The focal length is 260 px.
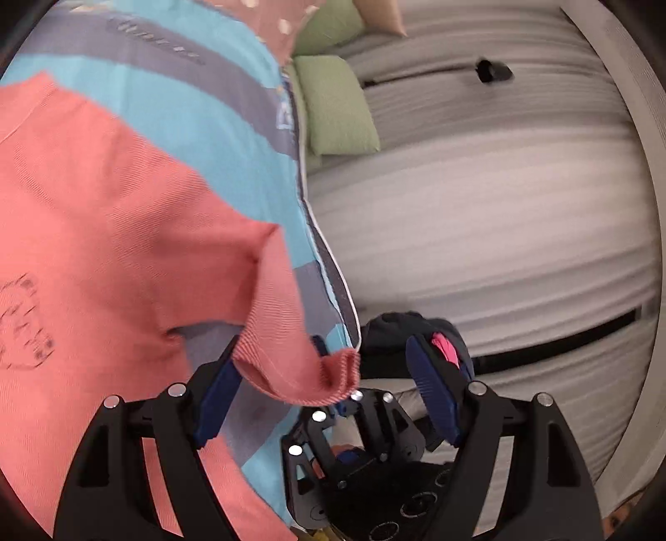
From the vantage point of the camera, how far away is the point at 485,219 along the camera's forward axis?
926 mm

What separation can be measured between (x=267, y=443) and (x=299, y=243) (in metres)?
0.326

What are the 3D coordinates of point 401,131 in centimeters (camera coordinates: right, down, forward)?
(30.9, -61.2, 96.6)

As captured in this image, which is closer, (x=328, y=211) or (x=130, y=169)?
(x=130, y=169)

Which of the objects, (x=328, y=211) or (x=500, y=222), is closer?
(x=500, y=222)

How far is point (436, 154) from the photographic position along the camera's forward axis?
93.2cm

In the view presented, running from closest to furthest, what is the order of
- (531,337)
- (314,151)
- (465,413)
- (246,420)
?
(465,413)
(246,420)
(314,151)
(531,337)

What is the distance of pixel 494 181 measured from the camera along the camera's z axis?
861 mm

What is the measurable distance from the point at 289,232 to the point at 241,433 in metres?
0.310

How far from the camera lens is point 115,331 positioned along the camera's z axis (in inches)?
4.44

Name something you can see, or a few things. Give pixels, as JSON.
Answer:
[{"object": "small coral-pink shirt", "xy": [95, 217]}]

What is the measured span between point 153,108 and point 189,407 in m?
0.244

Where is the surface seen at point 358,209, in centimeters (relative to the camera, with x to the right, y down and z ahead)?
(12.9, -28.3, 113.0)

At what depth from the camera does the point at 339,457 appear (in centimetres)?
11.8

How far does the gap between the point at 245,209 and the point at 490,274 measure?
1088 millimetres

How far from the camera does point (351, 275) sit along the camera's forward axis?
123.1 cm

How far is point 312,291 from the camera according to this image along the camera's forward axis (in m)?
0.449

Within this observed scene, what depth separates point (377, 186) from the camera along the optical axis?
1071 mm
